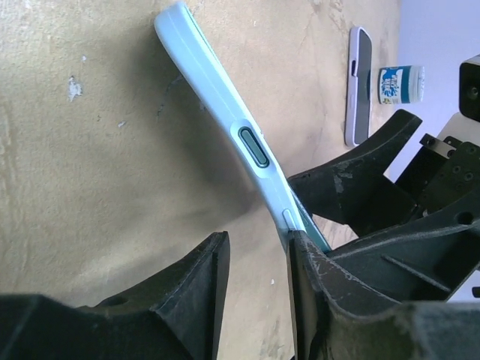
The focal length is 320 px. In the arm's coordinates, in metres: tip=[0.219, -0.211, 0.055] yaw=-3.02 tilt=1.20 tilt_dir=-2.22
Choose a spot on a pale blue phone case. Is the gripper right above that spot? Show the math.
Pale blue phone case: at (181, 37)
Spot straight below the gripper: (178, 224)
Gap right in the image ~ -0.048 m
Gap up in the image ~ 0.074 m
Image right, in the arm's axes = (cos(yaw), sin(yaw)) = (cos(-3.02), sin(-3.02)) = (-0.993, -0.121)
Image up, in the arm's axes = (-sin(yaw), cos(yaw)) = (0.121, -0.993)
Move = gap right * image right + gap up * image up = -0.048 * (-0.993, -0.121) + 0.074 * (0.121, -0.993) = (0.057, -0.068) m
New position = tip + move = (0.219, -0.211) + (0.057, -0.068) = (0.276, -0.279) m
Length of the move = sqrt(0.057**2 + (-0.068)**2) = 0.089 m
Lined up (within 0.02 m)? 0.089 >= 0.02, so no
